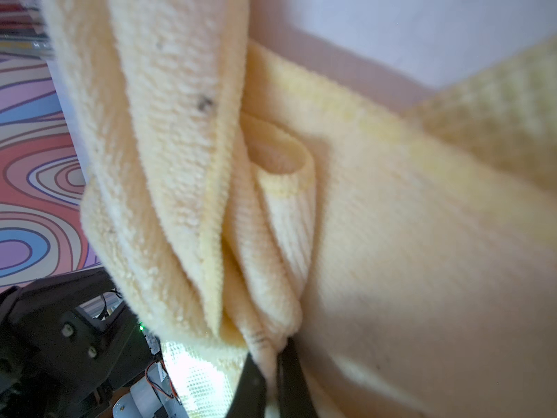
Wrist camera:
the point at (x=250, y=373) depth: 6.9 cm
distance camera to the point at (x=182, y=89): 5.0 cm
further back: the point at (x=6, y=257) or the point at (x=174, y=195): the point at (x=6, y=257)
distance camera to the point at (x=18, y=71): 34.2 cm
